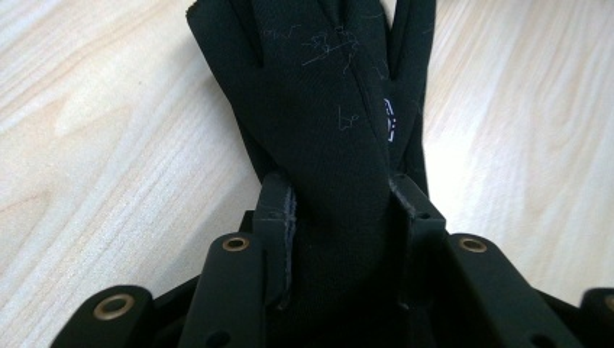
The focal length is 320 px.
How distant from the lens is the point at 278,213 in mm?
79

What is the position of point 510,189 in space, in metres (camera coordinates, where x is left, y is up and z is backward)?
(-0.091, -0.007, -0.141)

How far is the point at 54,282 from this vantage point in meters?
0.106

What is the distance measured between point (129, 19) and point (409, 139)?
5.11 inches

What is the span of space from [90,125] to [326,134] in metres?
0.095

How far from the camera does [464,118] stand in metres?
0.148

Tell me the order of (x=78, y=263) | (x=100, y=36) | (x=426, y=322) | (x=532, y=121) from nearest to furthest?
(x=426, y=322), (x=78, y=263), (x=100, y=36), (x=532, y=121)

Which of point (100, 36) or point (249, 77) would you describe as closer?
point (249, 77)

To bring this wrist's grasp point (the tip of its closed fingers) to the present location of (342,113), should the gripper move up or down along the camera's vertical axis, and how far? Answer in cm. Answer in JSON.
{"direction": "up", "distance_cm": 2.5}

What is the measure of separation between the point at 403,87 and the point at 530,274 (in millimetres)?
96

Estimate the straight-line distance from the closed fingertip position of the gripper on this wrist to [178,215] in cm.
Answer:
5.8

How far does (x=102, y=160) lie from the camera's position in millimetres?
119

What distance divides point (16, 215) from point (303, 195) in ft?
0.337

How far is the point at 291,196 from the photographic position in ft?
0.296

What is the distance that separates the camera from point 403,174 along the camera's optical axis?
10.2 cm

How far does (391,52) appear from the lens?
4.72 inches

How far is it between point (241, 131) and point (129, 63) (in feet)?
0.193

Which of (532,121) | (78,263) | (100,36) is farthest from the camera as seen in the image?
(532,121)

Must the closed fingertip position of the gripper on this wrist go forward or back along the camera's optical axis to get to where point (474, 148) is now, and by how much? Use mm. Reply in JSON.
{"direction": "forward", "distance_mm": 30}

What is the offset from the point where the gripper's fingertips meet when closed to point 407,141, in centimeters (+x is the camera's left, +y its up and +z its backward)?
(-2.8, 2.0, -0.4)

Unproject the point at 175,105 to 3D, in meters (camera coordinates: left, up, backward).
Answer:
(0.054, 0.028, -0.129)

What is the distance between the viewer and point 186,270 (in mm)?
113

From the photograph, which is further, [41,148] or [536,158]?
[536,158]

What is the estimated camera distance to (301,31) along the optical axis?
3.67 inches

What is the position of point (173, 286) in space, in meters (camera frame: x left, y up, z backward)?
(0.047, -0.040, -0.111)

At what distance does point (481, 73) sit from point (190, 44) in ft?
0.460

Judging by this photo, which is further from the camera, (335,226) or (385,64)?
(385,64)
